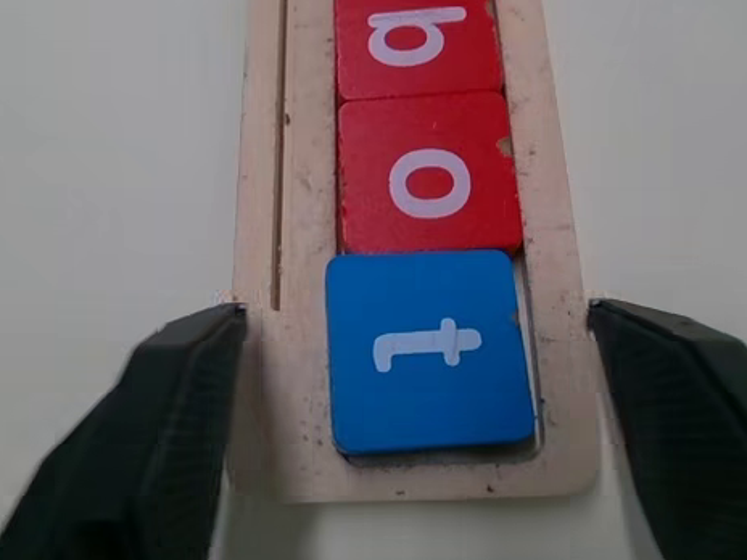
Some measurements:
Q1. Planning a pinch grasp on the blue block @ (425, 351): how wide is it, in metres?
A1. 0.028 m

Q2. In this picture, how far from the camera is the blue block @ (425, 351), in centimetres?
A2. 9.3 cm

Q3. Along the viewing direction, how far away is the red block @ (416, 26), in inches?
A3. 4.6 in

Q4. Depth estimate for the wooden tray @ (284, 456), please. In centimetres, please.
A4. 9.8 cm

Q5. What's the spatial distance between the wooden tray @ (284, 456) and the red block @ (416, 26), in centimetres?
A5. 7.9 cm

